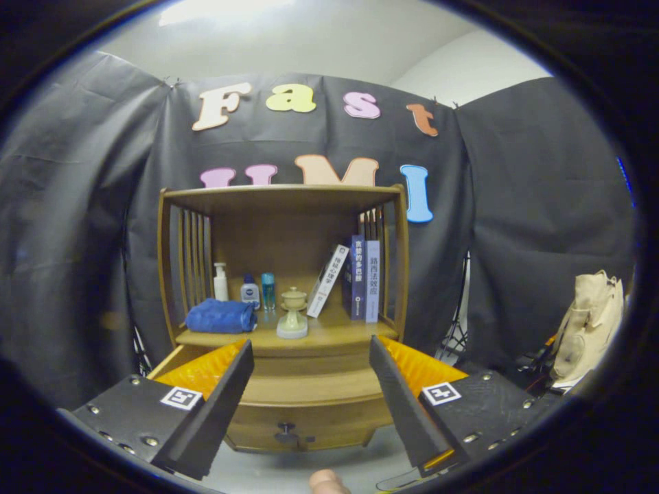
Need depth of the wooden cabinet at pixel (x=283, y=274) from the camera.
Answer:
78.4 centimetres
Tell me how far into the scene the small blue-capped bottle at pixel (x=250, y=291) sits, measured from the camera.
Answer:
68.8 centimetres
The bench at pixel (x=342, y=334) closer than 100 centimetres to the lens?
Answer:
yes
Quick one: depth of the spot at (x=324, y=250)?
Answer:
81.7 centimetres
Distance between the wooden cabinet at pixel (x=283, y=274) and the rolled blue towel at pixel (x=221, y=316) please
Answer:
33.4 centimetres
